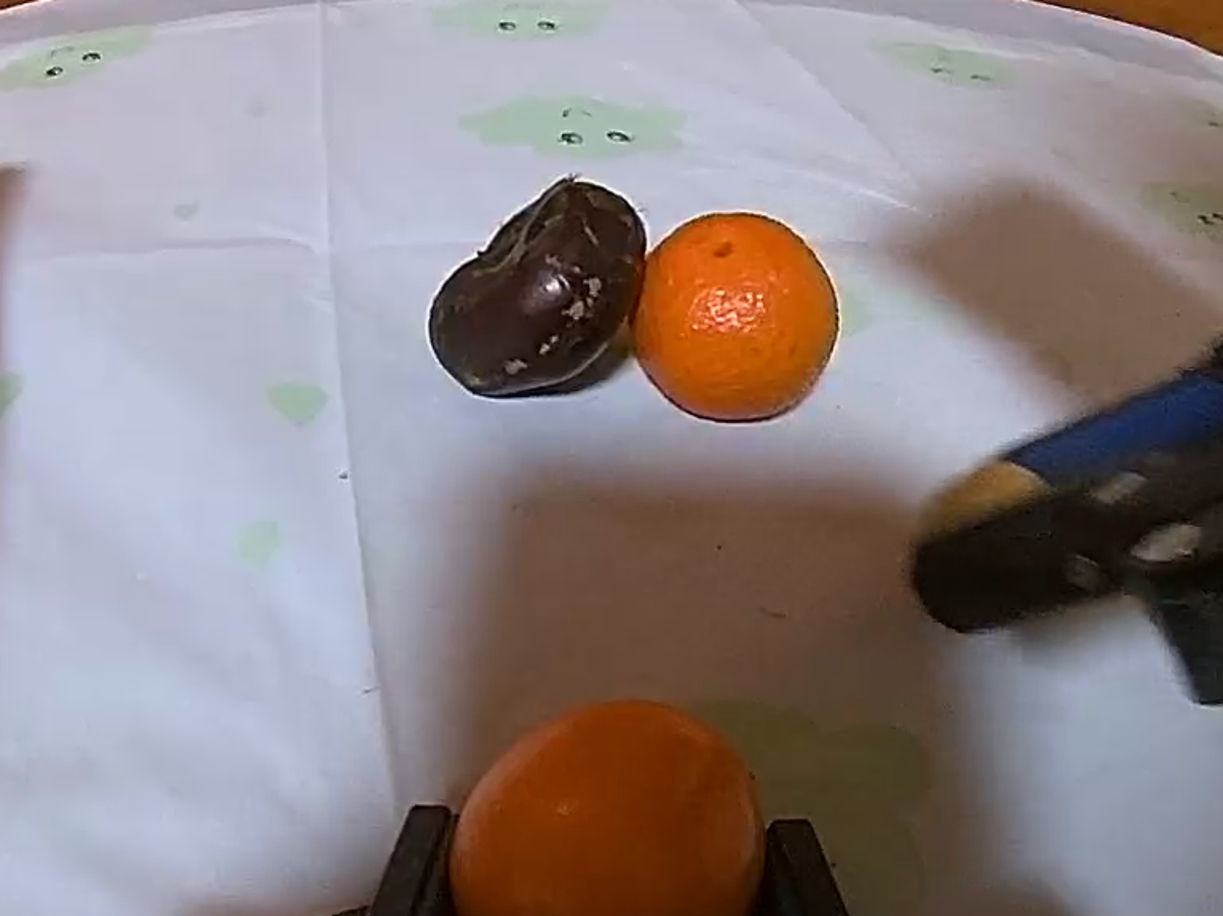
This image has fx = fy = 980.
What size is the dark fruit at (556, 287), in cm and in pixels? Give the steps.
Physical size ≈ 4.6 cm
Endpoints: (458, 380), (636, 213)
Size in pixels = √((636 − 458)² + (380 − 213)²) = 244 px
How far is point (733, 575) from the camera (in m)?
0.163
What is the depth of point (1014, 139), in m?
0.314
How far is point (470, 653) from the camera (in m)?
0.146
